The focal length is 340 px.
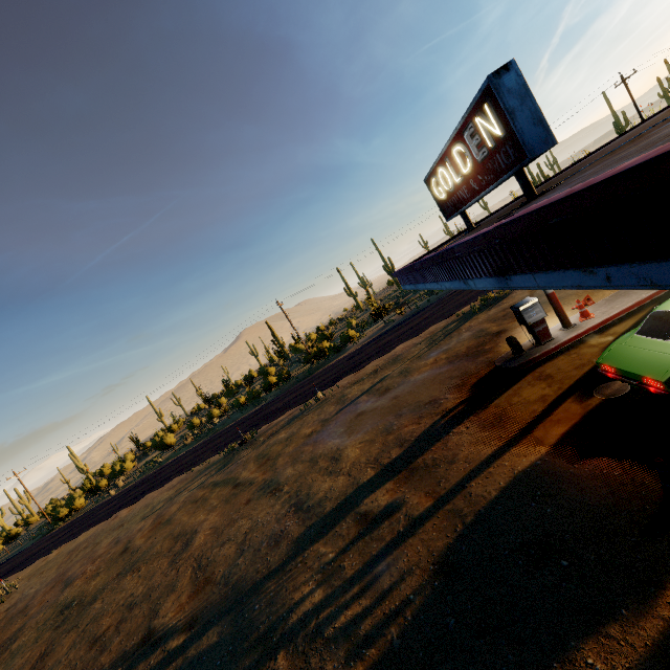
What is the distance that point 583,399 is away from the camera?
7934 mm

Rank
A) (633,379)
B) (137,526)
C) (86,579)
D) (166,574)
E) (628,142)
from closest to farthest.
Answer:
(628,142) → (633,379) → (166,574) → (86,579) → (137,526)

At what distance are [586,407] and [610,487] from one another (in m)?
2.46

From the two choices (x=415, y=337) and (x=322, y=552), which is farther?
(x=415, y=337)

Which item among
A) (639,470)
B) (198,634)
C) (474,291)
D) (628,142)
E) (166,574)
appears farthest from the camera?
(474,291)

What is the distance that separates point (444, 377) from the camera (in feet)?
45.5

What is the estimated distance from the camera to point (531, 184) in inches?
255

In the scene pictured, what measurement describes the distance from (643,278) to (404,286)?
10.8 metres

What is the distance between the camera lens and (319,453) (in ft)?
45.9

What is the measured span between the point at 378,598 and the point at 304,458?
8.68m

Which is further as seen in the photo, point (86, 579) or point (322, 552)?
point (86, 579)

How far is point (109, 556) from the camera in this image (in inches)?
706

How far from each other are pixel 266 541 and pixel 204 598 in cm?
211

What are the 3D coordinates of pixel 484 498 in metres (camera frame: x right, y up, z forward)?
(3.05, -3.35, 6.86)

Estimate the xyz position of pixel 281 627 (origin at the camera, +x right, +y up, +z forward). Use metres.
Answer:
(-1.10, -5.97, 6.84)

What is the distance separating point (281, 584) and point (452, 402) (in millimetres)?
7331

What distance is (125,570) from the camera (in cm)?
1488

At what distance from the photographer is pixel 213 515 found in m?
14.7

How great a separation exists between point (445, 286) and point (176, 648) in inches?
423

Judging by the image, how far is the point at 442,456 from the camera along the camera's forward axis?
353 inches

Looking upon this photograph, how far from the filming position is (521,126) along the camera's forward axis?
558 centimetres

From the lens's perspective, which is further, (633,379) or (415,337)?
(415,337)

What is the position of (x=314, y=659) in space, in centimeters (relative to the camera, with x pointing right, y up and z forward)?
(-35, -562, 581)
